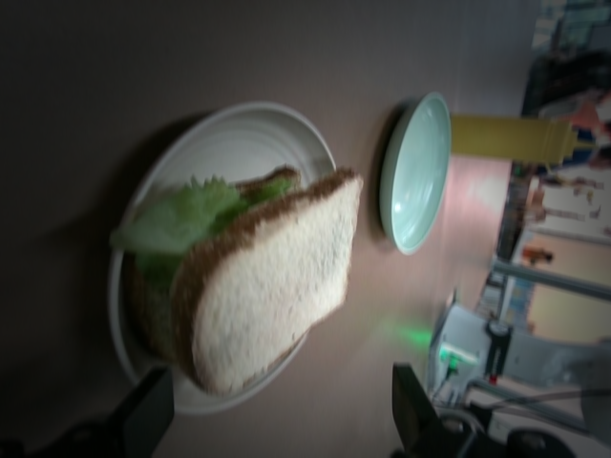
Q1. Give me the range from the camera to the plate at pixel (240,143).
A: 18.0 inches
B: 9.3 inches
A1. B

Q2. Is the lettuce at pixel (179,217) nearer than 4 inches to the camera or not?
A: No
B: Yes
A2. A

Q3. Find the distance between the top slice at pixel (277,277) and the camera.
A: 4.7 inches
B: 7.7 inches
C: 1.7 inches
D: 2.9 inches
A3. B

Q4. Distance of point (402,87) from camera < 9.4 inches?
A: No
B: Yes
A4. A

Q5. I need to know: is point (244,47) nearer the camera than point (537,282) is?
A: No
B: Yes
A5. B

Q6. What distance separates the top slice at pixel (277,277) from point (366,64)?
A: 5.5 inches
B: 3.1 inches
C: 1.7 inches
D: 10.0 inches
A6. D

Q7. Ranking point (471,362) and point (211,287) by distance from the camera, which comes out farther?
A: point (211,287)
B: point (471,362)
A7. B

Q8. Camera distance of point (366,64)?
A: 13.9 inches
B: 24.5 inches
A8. A

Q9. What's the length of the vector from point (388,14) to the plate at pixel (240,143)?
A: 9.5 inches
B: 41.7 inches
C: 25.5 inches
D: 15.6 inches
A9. A

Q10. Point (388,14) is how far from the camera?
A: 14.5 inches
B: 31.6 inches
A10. A

